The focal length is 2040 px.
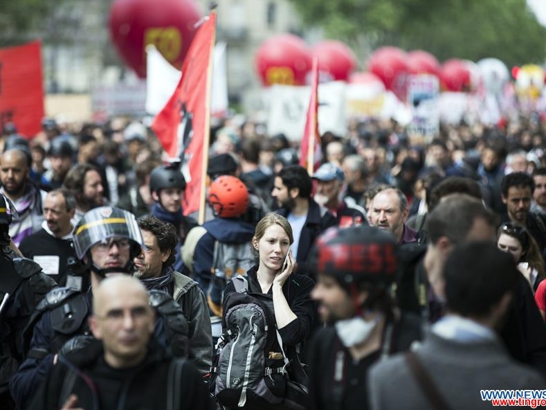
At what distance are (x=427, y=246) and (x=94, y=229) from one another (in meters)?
1.59

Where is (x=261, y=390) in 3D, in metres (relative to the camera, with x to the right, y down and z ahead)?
(-0.06, 1.03, 11.25)

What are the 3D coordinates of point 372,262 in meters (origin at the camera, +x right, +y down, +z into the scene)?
(0.35, 0.21, 7.23)

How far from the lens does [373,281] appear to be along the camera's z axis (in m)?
7.23

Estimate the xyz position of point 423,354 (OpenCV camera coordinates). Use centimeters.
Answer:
(49, 48, 660)

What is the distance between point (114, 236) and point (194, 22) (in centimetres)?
4942

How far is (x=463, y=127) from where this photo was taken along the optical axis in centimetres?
5796

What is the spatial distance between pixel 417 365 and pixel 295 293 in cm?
527

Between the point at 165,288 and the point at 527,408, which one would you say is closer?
the point at 527,408

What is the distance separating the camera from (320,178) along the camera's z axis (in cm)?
1798

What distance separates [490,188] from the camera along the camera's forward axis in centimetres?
2298

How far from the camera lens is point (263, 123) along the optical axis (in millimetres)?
60565

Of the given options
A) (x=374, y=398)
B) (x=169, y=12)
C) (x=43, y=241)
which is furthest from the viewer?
(x=169, y=12)

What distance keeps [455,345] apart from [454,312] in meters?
0.23

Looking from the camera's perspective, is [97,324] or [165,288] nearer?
[97,324]

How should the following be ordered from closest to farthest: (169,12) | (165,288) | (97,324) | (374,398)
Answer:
(374,398) → (97,324) → (165,288) → (169,12)

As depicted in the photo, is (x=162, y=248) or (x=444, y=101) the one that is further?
(x=444, y=101)

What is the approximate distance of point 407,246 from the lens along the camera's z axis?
363 inches

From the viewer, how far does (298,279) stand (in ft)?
38.8

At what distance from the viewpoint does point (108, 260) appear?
29.9ft

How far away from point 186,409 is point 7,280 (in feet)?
9.49

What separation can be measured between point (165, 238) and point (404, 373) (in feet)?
17.9

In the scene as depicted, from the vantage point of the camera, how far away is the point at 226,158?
1989cm
